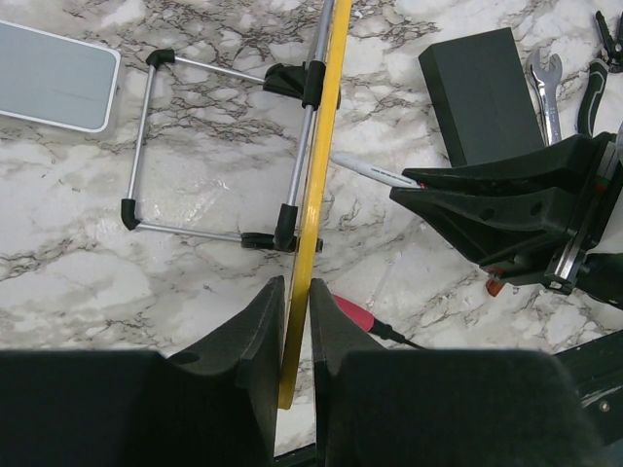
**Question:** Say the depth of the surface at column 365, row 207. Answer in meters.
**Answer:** about 0.375m

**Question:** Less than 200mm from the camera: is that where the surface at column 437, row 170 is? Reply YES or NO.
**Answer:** NO

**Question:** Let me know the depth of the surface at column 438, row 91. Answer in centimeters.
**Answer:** about 38.0cm

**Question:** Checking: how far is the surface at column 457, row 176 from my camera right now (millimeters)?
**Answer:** about 247mm

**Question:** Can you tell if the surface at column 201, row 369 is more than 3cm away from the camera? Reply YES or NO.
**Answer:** YES

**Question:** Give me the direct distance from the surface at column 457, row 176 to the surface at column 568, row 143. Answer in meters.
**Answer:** about 0.068m

